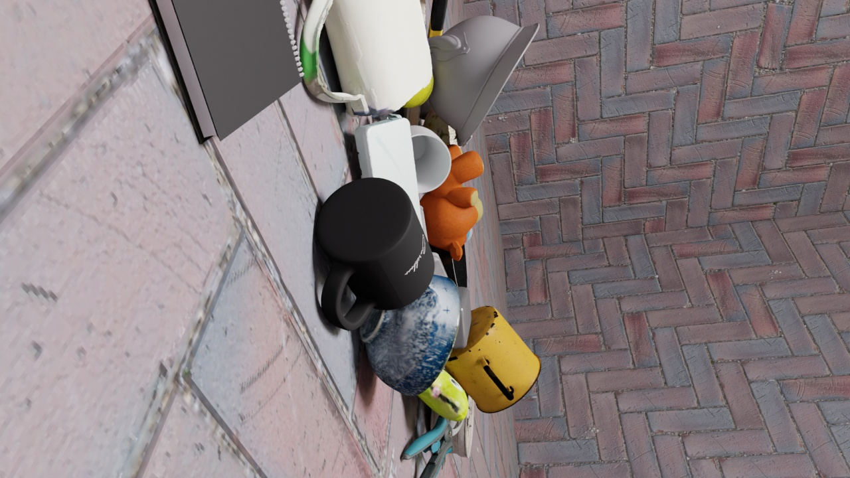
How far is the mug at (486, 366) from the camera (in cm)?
75.1
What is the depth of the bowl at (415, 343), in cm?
55.3
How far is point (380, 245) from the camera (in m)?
0.456
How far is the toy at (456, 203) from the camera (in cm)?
88.2
